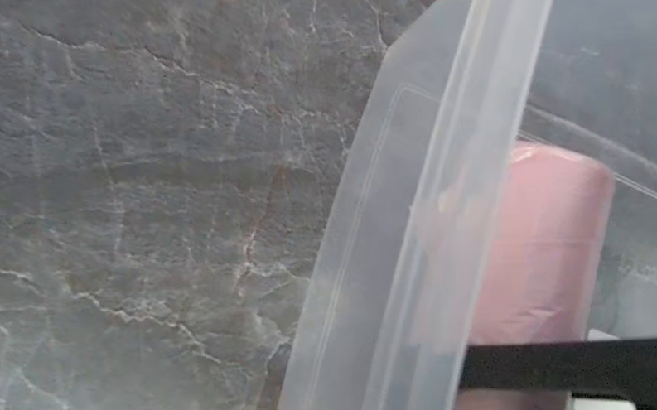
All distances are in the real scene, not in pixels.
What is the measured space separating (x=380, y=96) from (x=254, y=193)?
0.05m

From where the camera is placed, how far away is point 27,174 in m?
0.15

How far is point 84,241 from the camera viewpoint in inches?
6.19

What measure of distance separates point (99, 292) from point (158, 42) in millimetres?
72

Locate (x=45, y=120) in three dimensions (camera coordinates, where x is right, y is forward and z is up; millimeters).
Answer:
(-80, 155, 22)

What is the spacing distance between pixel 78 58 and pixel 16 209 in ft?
0.14

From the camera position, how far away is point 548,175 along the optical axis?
0.15 meters

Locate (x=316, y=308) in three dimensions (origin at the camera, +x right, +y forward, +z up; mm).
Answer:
(-4, 180, -31)

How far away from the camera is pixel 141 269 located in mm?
162

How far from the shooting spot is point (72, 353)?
15.5 cm

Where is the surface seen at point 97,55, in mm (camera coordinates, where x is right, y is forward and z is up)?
(-67, 161, 41)

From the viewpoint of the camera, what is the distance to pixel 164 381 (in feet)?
0.54

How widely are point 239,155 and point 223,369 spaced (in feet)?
0.20

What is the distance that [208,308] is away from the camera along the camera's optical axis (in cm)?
16.9

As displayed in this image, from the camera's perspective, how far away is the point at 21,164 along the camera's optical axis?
0.15 metres

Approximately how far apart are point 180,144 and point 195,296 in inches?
1.70

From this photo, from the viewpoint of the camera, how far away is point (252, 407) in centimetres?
17.3

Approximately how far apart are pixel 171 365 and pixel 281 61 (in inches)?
3.74
